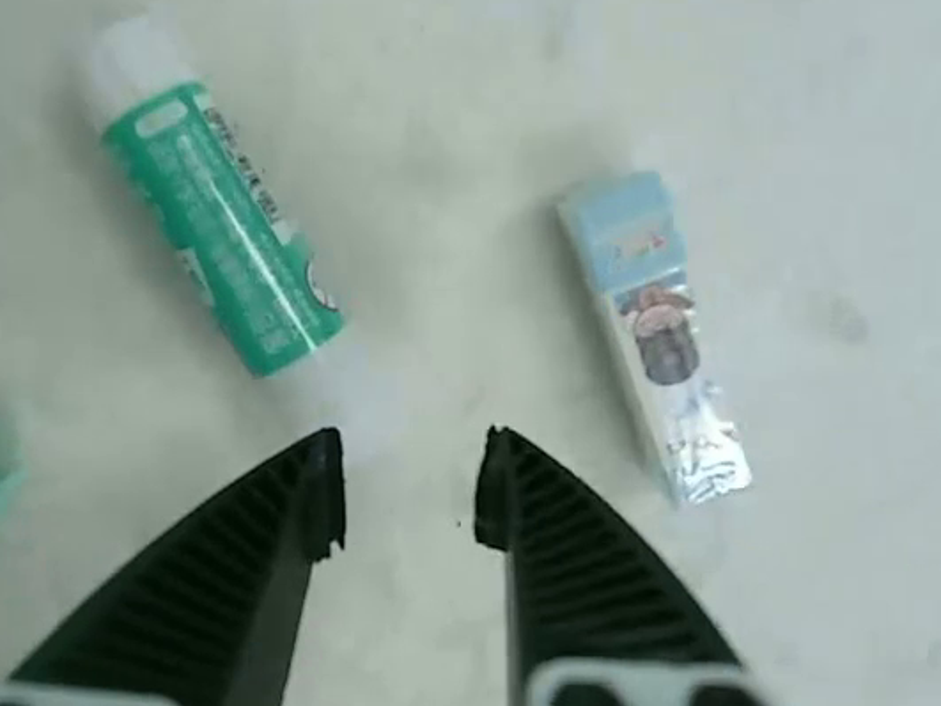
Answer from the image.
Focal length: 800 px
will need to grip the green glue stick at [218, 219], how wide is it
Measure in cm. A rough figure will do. 2 cm
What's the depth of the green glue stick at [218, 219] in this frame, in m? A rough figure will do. 0.13 m
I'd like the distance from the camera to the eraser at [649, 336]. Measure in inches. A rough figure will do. 5 in
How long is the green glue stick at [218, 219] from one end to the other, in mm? 81 mm
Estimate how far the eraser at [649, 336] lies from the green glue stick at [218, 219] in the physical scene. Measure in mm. 73 mm
